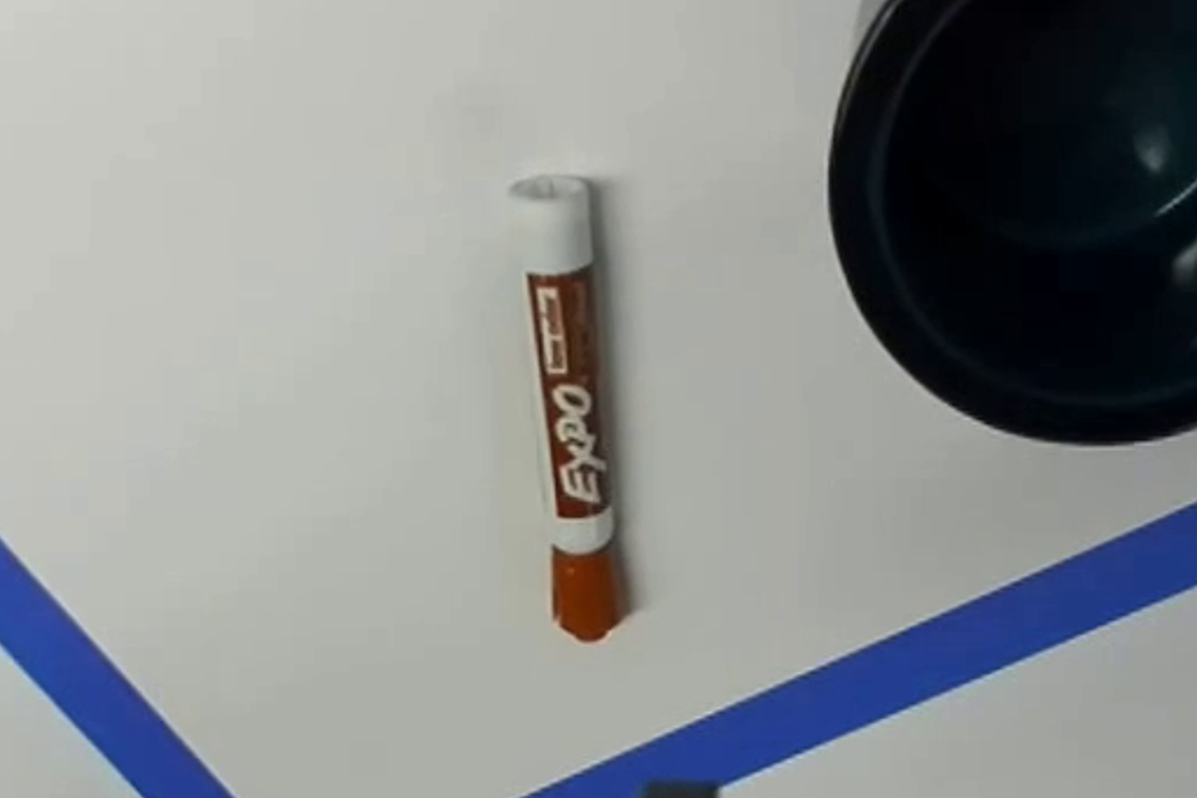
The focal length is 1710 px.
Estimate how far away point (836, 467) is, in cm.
44.0
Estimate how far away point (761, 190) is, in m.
0.400
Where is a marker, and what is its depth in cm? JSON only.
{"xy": [572, 411], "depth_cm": 41.3}
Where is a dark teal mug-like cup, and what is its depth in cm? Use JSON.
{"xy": [1116, 155], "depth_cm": 37.8}
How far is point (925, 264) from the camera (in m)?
0.329
